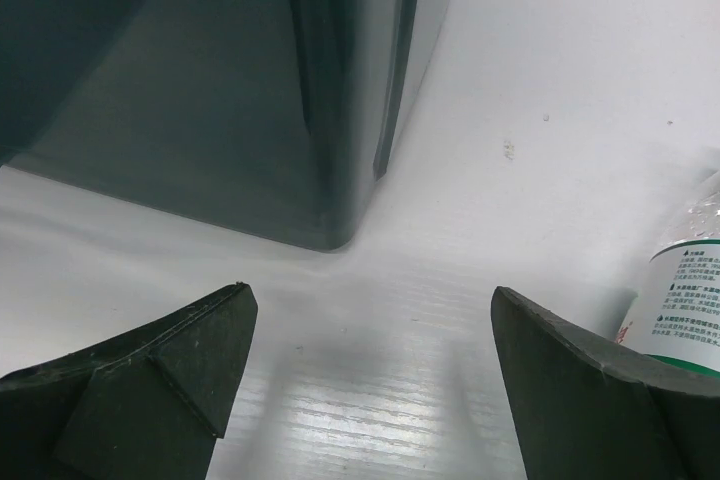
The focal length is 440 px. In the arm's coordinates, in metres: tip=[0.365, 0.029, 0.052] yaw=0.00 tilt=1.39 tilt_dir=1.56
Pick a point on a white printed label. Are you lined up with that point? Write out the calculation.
White printed label: at (716, 312)
Spot straight below the gripper: (371, 334)
Offset right in the picture ≈ 0.113 m
Offset up in the picture ≈ -0.008 m (measured in the arm's xy plane; from this camera angle, the point appears above the landing spot)
Picture right, in the arm's axes = (cos(yaw), sin(yaw)) = (cos(0.00), sin(0.00)) = (1.000, 0.000)
Picture up, in the arm's axes = (-sin(yaw), cos(yaw)) = (0.000, 1.000)
Move = offset right × picture right + offset up × picture up = 0.113 × (1.000, 0.000) + (-0.008) × (0.000, 1.000) = (0.113, -0.008) m
Target = tip + move = (0.365, 0.029) + (0.113, -0.008) = (0.478, 0.021) m
Length of the move = √(0.113² + (-0.008)²) = 0.113 m
Lined up (within 0.02 m)? 0.113 ≥ 0.02, so no
